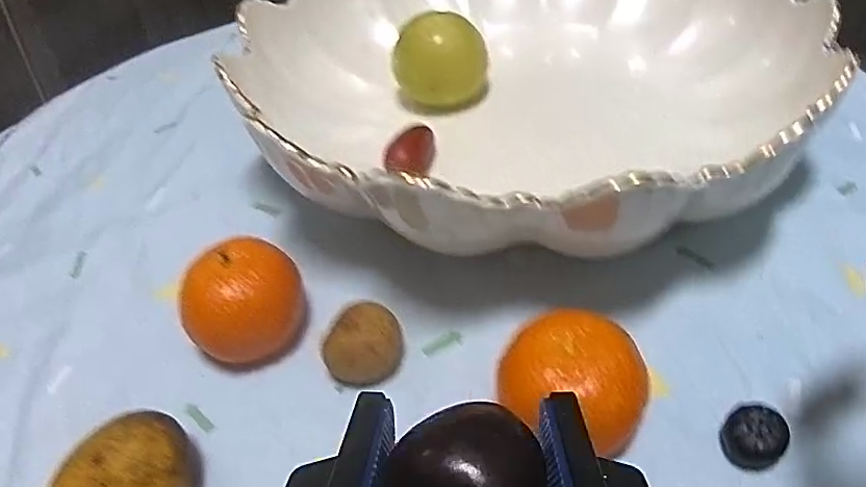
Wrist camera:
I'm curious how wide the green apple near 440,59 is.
I'd estimate 1.8 inches.
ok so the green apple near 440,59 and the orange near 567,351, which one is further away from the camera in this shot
The green apple is the more distant one.
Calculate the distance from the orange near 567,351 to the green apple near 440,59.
6.7 inches
